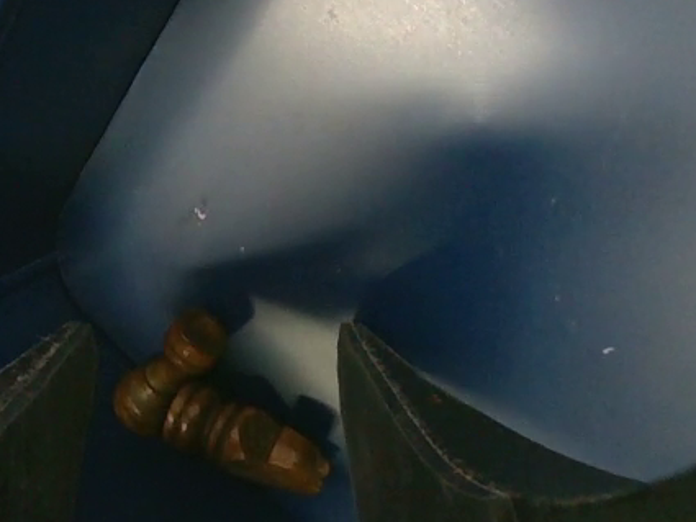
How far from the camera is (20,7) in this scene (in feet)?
0.319

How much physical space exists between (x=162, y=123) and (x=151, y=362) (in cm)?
5.6

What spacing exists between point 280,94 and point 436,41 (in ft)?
0.107

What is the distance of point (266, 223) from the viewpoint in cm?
15.6

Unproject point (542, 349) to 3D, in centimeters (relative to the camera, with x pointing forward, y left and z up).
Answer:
(14.7, -3.8, -1.7)

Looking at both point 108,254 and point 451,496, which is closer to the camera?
point 451,496

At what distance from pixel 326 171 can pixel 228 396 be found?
63mm

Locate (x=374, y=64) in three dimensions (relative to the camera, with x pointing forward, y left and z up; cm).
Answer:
(13.8, -0.5, 3.8)

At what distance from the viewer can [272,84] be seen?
14.5cm

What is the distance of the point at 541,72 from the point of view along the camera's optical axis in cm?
13.1

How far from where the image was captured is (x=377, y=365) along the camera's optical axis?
0.116 meters

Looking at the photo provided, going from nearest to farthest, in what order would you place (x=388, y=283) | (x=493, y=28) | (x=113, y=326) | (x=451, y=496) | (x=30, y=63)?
1. (x=451, y=496)
2. (x=30, y=63)
3. (x=493, y=28)
4. (x=388, y=283)
5. (x=113, y=326)

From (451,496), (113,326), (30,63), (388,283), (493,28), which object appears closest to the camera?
(451,496)

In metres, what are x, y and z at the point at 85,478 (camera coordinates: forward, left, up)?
(0.143, 0.055, -0.046)

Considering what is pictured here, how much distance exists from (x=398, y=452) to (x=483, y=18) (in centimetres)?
8.0

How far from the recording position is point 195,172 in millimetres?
157

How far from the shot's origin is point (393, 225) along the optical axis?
0.148 metres

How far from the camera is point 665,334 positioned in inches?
5.50

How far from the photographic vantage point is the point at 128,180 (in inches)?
6.41

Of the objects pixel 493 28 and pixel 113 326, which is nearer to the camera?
pixel 493 28

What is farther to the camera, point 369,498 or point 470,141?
point 470,141

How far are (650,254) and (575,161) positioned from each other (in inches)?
0.85

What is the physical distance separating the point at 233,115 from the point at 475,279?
0.199 ft
